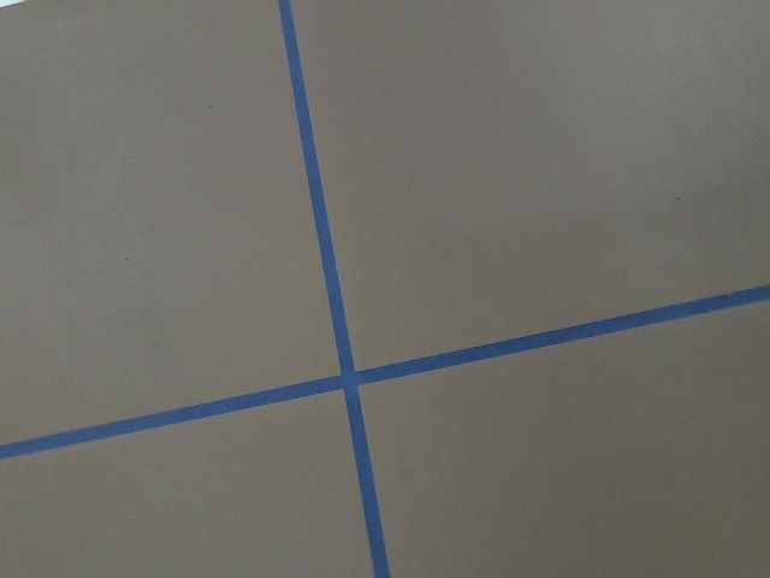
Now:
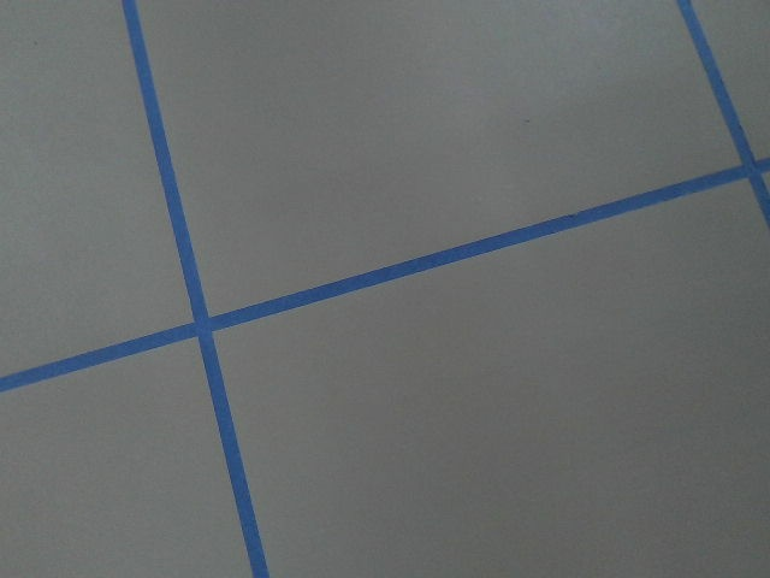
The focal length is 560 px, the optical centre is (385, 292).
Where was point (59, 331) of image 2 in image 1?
[215, 374]
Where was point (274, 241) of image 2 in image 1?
[421, 302]
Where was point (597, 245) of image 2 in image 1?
[752, 327]
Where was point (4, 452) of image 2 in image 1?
[156, 485]
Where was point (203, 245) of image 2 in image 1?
[353, 301]
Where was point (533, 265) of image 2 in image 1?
[684, 344]
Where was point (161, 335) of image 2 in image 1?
[309, 385]
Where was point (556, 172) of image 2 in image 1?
[709, 251]
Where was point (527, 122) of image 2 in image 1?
[679, 198]
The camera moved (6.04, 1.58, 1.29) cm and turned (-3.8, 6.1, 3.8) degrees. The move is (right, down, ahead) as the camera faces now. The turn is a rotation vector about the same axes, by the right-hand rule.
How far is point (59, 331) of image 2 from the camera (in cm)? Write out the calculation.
Match in image 1: (215, 374)
Lens distortion: small
Corrected for the turn = (215, 374) rotated by (3.8, -6.1, -3.8) degrees = (154, 352)
Parallax in x = 154 - 59 = 95 px
Pixels from centre = 154 - 385 = -231 px
Depth = (focal length * move right - pixels from centre * move ahead) / parallax = (560 * 6.04 - (-231) * 1.29) / 95 = (3382.4 - (-297.99)) / 95 = 3680.39 / 95 = 38.7 cm
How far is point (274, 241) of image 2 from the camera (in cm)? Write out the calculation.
Match in image 1: (421, 302)
Lens distortion: small
Corrected for the turn = (421, 302) rotated by (3.8, -6.1, -3.8) degrees = (361, 264)
Parallax in x = 361 - 274 = 87 px
Pixels from centre = 361 - 385 = -24 px
Depth = (focal length * move right - pixels from centre * move ahead) / parallax = (560 * 6.04 - (-24) * 1.29) / 87 = (3382.4 - (-30.96)) / 87 = 3413.36 / 87 = 39.2 cm
